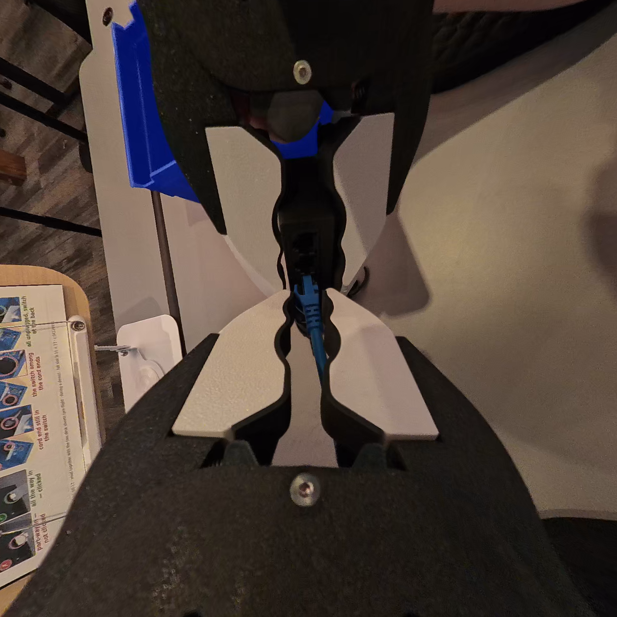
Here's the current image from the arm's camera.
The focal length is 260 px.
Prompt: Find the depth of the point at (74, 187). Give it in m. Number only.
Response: 1.841

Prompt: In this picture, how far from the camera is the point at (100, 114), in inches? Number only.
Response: 20.2

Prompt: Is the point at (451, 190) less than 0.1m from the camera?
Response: no

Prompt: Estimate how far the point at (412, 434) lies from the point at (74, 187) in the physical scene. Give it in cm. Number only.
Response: 261.1

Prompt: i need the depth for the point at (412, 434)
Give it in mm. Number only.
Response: 64

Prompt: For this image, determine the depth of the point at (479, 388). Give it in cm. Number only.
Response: 25.1

